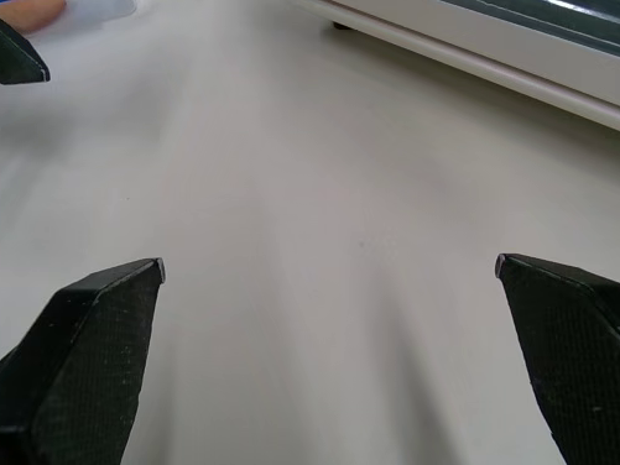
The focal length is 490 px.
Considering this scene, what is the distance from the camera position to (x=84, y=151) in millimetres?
255

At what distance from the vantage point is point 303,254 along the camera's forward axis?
0.20 meters

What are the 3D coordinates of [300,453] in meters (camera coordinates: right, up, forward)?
(-0.003, -0.067, 0.146)

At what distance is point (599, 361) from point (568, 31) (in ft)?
0.60

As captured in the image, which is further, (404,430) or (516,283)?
(404,430)

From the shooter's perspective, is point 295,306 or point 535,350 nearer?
point 535,350

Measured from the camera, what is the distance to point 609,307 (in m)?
0.07

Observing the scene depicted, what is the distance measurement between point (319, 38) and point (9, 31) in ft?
0.54

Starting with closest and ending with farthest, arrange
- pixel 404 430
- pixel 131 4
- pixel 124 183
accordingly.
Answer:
pixel 404 430 < pixel 124 183 < pixel 131 4

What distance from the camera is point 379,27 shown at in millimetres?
241

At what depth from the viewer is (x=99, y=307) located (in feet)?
0.24

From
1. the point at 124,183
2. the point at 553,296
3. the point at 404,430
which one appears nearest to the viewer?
the point at 553,296

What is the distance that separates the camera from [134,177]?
0.24 m

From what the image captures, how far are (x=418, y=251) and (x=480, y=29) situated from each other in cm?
9.8

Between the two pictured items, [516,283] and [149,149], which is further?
[149,149]

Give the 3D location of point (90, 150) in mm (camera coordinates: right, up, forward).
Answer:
(-114, 43, 255)

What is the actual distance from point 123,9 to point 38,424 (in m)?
0.36

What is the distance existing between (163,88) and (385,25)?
0.437ft

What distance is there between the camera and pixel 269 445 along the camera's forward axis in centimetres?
14.8

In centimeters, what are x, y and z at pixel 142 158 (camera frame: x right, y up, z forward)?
(-8.4, 3.7, 24.7)

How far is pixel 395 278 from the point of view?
7.19 inches

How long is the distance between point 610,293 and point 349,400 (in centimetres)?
9.9

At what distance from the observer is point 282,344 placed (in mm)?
170
